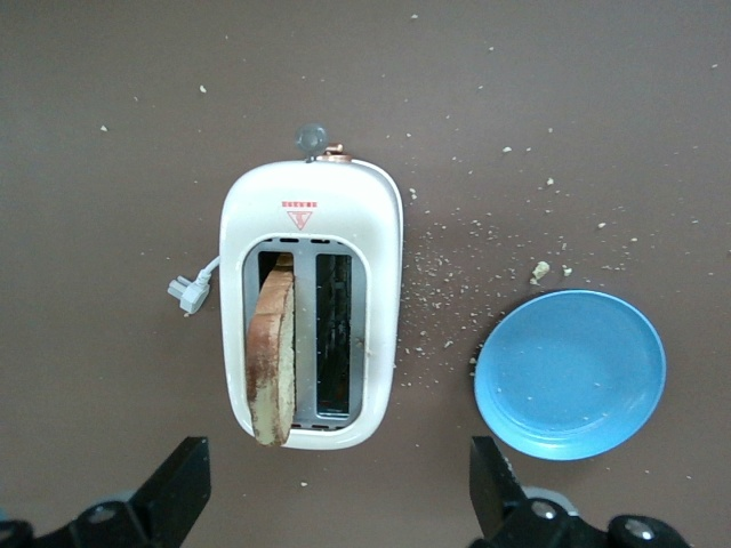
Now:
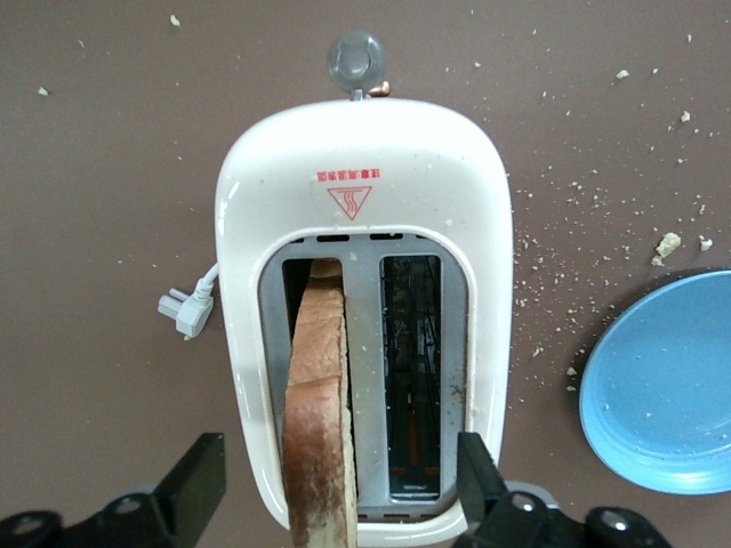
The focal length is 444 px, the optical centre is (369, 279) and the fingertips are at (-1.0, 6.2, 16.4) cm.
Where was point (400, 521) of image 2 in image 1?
[322, 429]
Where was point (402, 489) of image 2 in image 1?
[326, 410]
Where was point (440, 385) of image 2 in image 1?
[350, 337]
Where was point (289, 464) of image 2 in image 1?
[249, 352]
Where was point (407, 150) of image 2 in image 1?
[333, 192]
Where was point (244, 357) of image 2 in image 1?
[230, 310]
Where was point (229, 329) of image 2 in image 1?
[222, 291]
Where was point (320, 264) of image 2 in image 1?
[282, 258]
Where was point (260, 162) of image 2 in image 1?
[250, 193]
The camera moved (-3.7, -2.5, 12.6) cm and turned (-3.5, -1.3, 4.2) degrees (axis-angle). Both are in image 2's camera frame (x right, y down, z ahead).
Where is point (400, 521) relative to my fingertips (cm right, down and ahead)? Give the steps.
In image 1: (322, 429)
Lens distortion: small
Corrected for the turn = (322, 429) rotated by (3.5, 1.3, -4.2) degrees = (343, 402)
Disparity in y = 402 − 521 = -119 px
Pixels from centre = 402 − 279 = 123 px
Depth = (focal length × move down − pixels from centre × move ahead) ÷ disparity = (444 × (-2.5) − 123 × 12.6) ÷ (-119) = (-1110 − 1549.8) ÷ (-119) = -2659.8 ÷ (-119) = 22.4 cm
Right of the camera = (x − centre x) × depth ÷ focal length = (400 − 369) × 22.4 ÷ 444 = 1.6 cm
Down from the camera = (y − centre y) × depth ÷ focal length = (521 − 279) × 22.4 ÷ 444 = 12.2 cm
From the fingertips = (right, down, depth) − fingertips = (1.6, 12.2, 22.4) − (-1.0, 6.2, 16.4) = (2.6, 6.0, 6.0) cm
Between the fingers? no
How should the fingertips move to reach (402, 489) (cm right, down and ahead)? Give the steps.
In image 1: (326, 410)
Lens distortion: small
Corrected for the turn = (326, 410) rotated by (3.5, 1.3, -4.2) degrees = (345, 383)
Disparity in y = 383 − 489 = -106 px
Pixels from centre = 383 − 279 = 104 px
Depth = (focal length × move down − pixels from centre × move ahead) ÷ disparity = (444 × (-2.5) − 104 × 12.6) ÷ (-106) = (-1110 − 1310.4) ÷ (-106) = -2420.4 ÷ (-106) = 22.8 cm
Right of the camera = (x − centre x) × depth ÷ focal length = (402 − 369) × 22.8 ÷ 444 = 1.7 cm
Down from the camera = (y − centre y) × depth ÷ focal length = (489 − 279) × 22.8 ÷ 444 = 10.8 cm
From the fingertips = (right, down, depth) − fingertips = (1.7, 10.8, 22.8) − (-1.0, 6.2, 16.4) = (2.7, 4.6, 6.4) cm
Between the fingers? no
